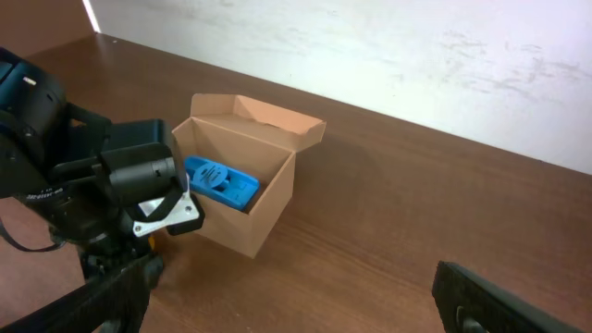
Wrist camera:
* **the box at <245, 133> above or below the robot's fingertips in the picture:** above
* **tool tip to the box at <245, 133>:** 15.8 inches
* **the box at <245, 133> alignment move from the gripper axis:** left: 3.1 inches and down: 3.2 inches
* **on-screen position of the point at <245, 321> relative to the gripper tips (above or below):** below
